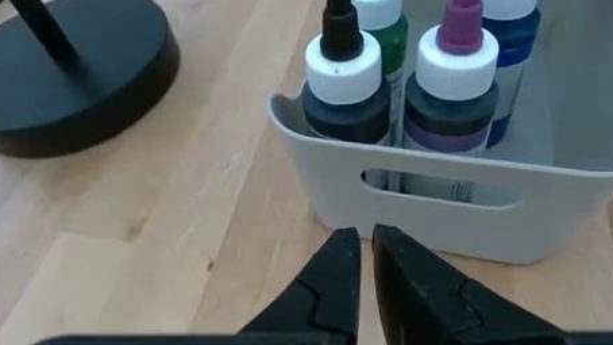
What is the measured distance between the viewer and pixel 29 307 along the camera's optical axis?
21.6cm

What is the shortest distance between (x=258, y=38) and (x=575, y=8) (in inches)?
8.09

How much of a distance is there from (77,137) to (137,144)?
0.034 metres

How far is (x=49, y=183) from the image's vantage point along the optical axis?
0.861 feet

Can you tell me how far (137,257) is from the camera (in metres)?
0.225

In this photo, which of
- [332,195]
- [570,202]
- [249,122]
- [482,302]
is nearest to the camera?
[482,302]

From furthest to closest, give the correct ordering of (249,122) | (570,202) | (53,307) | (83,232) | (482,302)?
(249,122) → (83,232) → (53,307) → (570,202) → (482,302)

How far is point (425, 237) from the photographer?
0.192 metres

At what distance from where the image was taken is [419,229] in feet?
0.615

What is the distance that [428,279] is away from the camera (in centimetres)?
7.5

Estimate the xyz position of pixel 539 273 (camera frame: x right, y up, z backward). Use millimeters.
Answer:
(105, -46, -194)

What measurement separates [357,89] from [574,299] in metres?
0.133

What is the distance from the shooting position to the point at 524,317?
61 mm

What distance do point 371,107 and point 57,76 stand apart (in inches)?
8.69

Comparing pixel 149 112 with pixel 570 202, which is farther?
pixel 149 112

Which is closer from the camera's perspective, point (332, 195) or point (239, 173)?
point (332, 195)

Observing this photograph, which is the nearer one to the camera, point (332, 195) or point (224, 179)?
point (332, 195)

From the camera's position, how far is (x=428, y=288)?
71mm

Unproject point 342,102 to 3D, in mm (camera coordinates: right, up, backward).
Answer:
(13, 25, -155)

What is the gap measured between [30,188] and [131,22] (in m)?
0.131

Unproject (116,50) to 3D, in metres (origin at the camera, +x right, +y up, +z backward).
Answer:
(-0.125, 0.080, -0.290)

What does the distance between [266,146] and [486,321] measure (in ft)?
0.681

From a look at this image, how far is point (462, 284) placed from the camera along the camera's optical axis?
0.072 m
